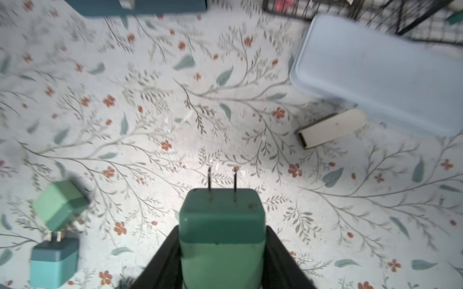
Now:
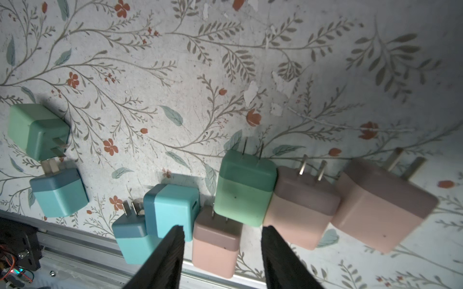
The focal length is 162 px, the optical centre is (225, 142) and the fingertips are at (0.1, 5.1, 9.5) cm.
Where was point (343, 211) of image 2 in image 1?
out of view
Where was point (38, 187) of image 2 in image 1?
[40, 256]
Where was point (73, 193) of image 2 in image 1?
[69, 265]
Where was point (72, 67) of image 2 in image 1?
[113, 163]
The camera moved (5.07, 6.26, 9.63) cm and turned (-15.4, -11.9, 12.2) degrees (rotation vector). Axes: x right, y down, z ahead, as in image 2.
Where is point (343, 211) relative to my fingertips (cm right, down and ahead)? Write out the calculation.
Same point in image 1: out of view, so can't triangulate
Estimated depth: about 10.7 cm
Right of the camera: about 7.8 cm
Down from the camera: about 4.3 cm
From the fingertips = (right, down, depth) - fingertips = (7.8, 4.3, 10.7) - (0.1, 5.1, 9.5) = (7.7, -0.8, 1.2) cm
Between the fingers? no
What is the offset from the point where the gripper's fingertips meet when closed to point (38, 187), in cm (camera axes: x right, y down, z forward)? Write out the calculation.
Same point in image 1: (40, 256)
Lens distortion: small
Corrected for the turn = (40, 256) rotated by (15.4, 11.9, -12.2) degrees = (136, 211)
Shift in x = 136 - 38 = 98 px
Pixels from centre = 136 - 225 = -89 px
Depth = (focal length * move right - pixels from centre * move ahead) / shift = (162 * 5.07 - (-89) * 9.63) / 98 = (821.34 - (-857.07)) / 98 = 1678.41 / 98 = 17.1 cm
Right of the camera: about -19.8 cm
Down from the camera: about 4.5 cm
From the fingertips = (right, down, depth) - fingertips = (-19.8, 4.5, 17.1) - (0.1, 5.1, 9.5) = (-19.9, -0.6, 7.6) cm
Between the fingers? no
